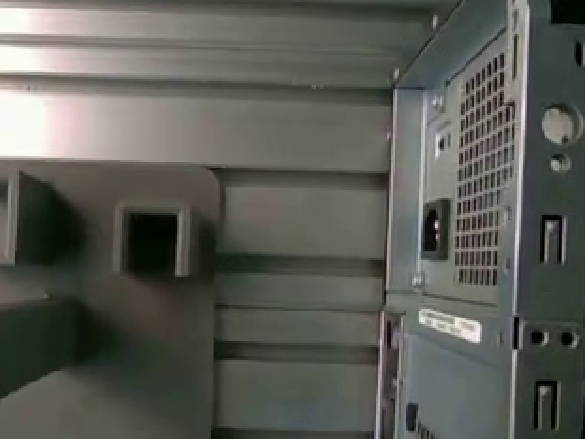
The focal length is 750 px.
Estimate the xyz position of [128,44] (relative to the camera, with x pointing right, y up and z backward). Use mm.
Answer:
(-76, 81, -345)

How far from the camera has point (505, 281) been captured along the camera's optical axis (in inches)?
7.03

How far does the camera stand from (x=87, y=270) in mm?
331

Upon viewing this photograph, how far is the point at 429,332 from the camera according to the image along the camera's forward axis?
9.85 inches

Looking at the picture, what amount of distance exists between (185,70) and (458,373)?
0.197 meters

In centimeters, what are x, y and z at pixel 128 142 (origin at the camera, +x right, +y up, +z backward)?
(-7.5, 3.5, -34.2)

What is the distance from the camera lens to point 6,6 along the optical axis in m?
0.344

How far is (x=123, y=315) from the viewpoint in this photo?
331 millimetres

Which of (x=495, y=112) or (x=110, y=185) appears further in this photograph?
(x=110, y=185)

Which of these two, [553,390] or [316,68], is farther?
[316,68]

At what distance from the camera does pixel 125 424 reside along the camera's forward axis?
1.076 ft

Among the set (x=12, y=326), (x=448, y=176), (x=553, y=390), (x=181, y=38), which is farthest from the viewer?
(x=181, y=38)

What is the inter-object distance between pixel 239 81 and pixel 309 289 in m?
0.101

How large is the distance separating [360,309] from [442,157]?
0.081 m

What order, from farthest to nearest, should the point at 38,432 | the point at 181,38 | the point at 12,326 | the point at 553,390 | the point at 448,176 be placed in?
the point at 181,38 → the point at 38,432 → the point at 448,176 → the point at 12,326 → the point at 553,390

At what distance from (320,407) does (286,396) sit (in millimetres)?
16

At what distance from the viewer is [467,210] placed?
26.8cm

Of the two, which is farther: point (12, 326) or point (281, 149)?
point (281, 149)

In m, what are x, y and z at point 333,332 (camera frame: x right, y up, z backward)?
(0.019, -0.052, -0.341)

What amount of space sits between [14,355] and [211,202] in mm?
133

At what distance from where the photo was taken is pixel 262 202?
0.344m

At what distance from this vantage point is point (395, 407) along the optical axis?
11.62 inches
